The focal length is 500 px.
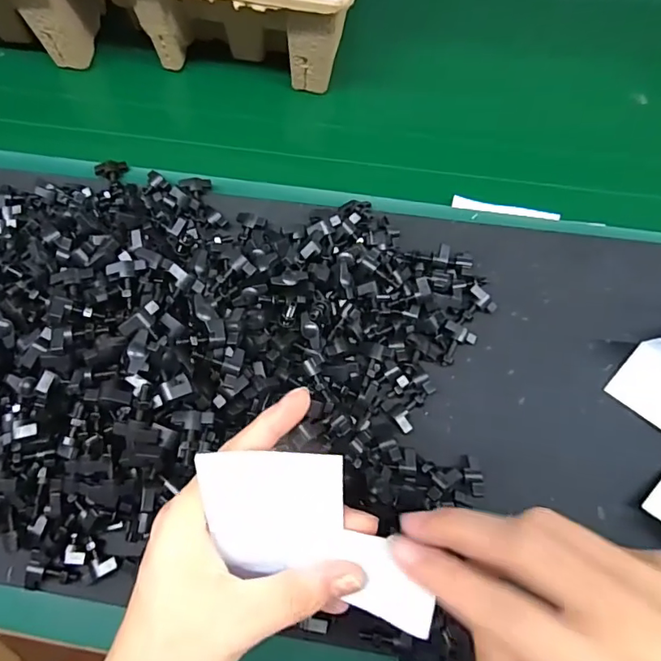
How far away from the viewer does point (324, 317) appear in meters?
0.355

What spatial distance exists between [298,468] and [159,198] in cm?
26.7

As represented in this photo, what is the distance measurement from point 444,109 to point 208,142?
0.253 meters

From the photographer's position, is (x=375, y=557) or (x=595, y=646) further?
(x=375, y=557)

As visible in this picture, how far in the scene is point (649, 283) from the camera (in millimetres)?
408

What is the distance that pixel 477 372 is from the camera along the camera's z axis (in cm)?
38.1

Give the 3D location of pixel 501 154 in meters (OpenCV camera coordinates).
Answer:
(0.168, -0.178, 0.509)

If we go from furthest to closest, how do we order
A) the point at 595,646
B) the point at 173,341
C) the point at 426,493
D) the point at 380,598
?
the point at 426,493 → the point at 173,341 → the point at 380,598 → the point at 595,646

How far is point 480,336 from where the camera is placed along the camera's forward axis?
38.7 centimetres

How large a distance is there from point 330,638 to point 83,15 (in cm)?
51.9

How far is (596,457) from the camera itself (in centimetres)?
37.0

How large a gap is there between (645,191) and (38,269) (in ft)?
1.711

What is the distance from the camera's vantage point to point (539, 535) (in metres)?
0.202

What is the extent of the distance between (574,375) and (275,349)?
216 mm

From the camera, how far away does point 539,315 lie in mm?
396

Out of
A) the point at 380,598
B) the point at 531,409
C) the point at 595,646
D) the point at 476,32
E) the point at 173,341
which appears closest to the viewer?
the point at 595,646

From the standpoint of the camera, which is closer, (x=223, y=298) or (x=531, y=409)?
(x=223, y=298)

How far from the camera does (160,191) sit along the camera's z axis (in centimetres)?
38.4

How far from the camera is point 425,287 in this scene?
359mm

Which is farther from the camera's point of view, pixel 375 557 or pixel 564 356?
pixel 564 356

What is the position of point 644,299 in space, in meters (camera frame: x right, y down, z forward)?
(0.231, -0.026, 0.403)

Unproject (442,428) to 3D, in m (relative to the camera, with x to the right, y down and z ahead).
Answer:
(0.076, 0.066, 0.367)

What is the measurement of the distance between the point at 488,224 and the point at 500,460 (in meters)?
0.181
